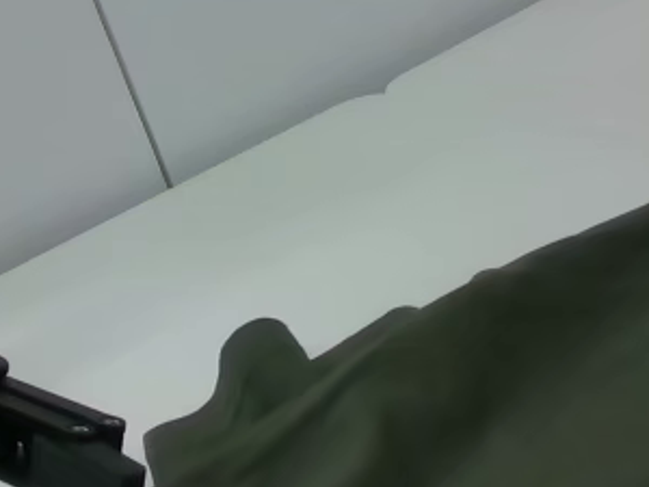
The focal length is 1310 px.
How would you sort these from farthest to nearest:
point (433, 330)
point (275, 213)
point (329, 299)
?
point (275, 213) → point (329, 299) → point (433, 330)

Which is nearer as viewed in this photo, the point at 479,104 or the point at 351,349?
the point at 351,349

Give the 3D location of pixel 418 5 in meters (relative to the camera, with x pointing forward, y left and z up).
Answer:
(0.954, -0.068, 0.173)

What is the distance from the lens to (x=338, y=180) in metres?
0.788

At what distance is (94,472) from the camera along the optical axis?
31.7cm

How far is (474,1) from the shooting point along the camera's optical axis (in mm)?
975

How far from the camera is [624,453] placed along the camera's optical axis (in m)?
0.458

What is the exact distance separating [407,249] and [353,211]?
0.253 feet

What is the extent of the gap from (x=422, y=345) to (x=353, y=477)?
7.8 cm

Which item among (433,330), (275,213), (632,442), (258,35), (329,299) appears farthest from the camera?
(258,35)

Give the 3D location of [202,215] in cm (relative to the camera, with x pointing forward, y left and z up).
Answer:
(81.4, 7.6, 1.7)

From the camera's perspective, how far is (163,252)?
779mm

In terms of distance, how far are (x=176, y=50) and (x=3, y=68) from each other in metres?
0.120

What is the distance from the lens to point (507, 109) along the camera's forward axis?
801 millimetres

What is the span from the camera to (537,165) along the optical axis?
70.8 cm

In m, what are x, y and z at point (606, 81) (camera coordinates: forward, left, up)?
(0.786, -0.164, 0.096)

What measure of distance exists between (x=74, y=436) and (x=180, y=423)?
0.825ft

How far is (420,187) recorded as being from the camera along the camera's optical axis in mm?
736

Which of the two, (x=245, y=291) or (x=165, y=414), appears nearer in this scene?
(x=165, y=414)

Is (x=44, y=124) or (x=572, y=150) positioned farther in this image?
(x=44, y=124)

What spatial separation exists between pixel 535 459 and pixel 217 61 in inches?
19.33

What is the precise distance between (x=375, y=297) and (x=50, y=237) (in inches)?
12.30

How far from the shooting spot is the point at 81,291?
76.9cm
